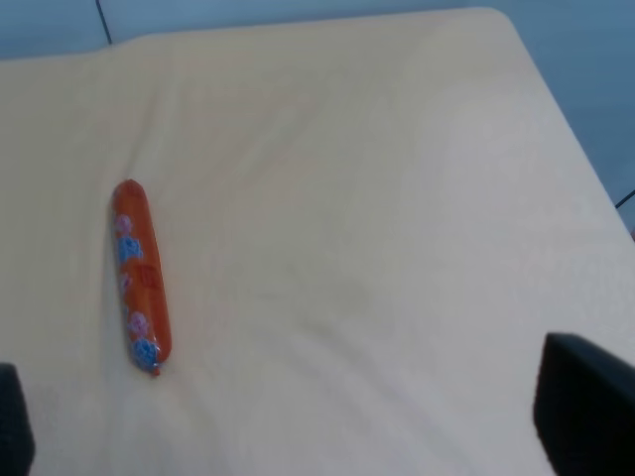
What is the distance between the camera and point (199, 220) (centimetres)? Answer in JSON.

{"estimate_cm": 48.2}

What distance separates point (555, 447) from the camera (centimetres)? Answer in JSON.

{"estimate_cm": 11.3}

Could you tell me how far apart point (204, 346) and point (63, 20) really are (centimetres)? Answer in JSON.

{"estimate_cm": 39.0}

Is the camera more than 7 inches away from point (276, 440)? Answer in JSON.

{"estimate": true}

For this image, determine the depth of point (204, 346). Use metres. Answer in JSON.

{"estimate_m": 0.417}

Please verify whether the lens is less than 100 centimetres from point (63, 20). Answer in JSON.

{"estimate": true}

